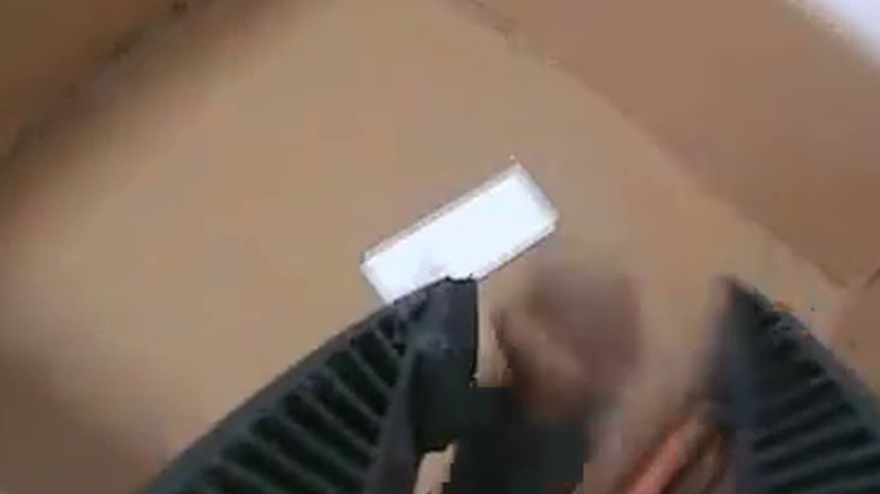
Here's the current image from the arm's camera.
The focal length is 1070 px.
Question: Do you know how wide the label is (centimeters)? Return JSON.
Answer: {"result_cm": 1.9}

Question: For this image, determine the depth of the label. In centimeters, please. Return JSON.
Answer: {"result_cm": 26.0}

